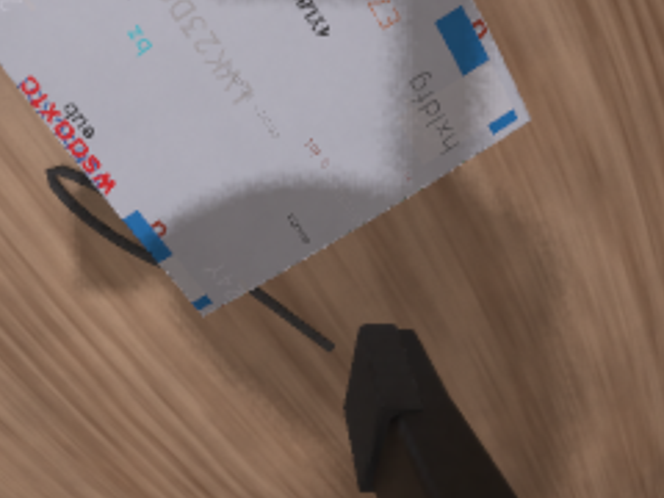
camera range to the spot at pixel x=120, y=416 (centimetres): 24
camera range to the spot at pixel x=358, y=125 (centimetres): 13
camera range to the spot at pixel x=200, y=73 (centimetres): 12
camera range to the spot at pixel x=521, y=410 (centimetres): 28
